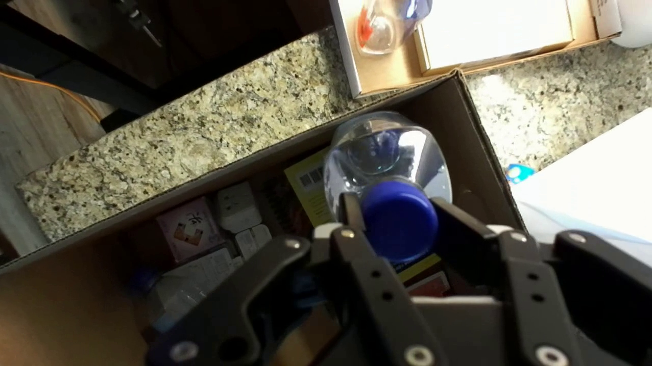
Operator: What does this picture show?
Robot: A black gripper is at a clear bottle over an open cardboard box of assorted items, with a speckled stone surface around it.
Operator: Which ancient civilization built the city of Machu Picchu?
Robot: The Inca civilization built Machu Picchu in the 15th century.
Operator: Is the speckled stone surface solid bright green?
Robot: No, it is a mottled mix of beige, grey and darker specks.
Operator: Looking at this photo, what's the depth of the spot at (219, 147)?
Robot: 516 mm.
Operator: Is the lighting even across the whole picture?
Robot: No, the right side is bright while the inside of the box and the upper left corner are dark.
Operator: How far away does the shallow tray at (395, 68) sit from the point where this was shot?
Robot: 537 mm.
